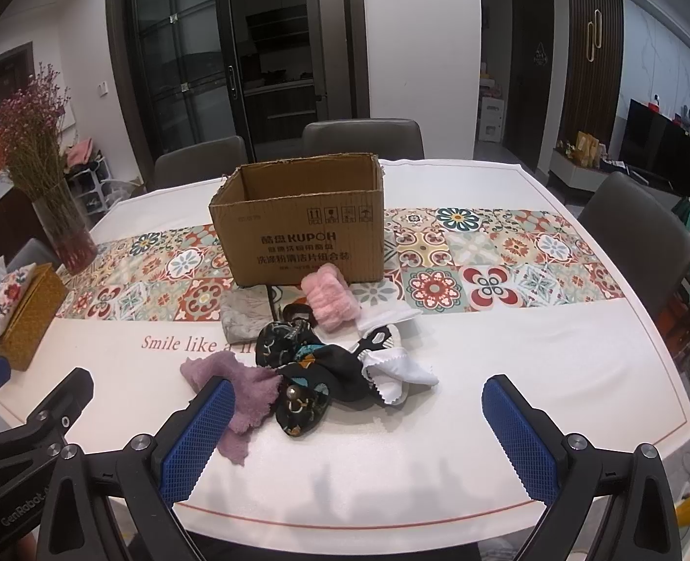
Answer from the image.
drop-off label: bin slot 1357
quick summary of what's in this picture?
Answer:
A two-fingered gripper faces a dining table with a pile of cloth items in front of a cardboard box, with chairs and a room behind.
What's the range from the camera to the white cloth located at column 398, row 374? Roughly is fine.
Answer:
About 28cm.
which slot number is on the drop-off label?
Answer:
Slot 1357
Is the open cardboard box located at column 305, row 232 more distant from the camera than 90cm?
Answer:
No.
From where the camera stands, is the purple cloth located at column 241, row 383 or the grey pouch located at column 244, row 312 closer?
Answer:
The purple cloth.
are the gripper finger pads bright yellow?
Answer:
No, the pads on the gripper fingers are blue.
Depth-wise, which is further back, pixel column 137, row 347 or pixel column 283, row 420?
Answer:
Pixel column 137, row 347, I'd say.
